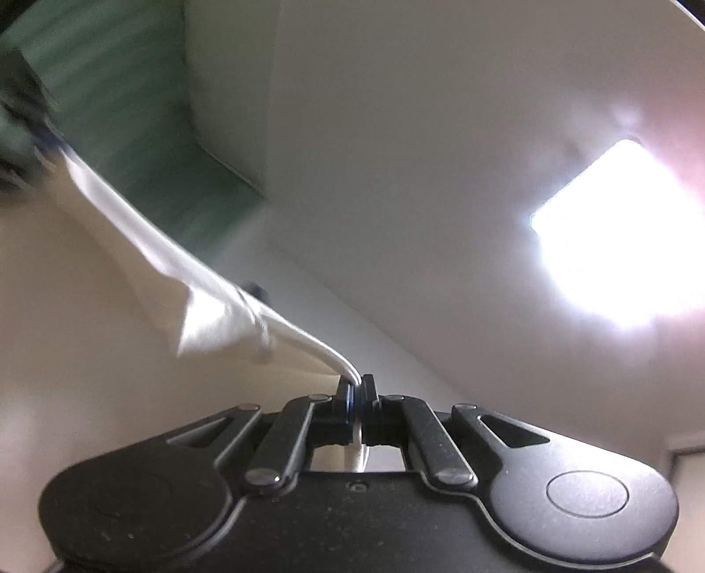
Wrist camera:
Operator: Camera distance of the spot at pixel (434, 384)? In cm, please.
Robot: 196.5 cm
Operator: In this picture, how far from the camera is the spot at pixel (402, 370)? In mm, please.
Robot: 1932 mm
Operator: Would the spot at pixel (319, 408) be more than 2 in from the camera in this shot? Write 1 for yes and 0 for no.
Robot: 1
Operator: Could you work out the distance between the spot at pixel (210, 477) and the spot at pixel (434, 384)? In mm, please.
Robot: 2023 mm
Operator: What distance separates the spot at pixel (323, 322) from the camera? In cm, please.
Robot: 190.4 cm
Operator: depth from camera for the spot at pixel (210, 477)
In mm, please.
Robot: 52 mm
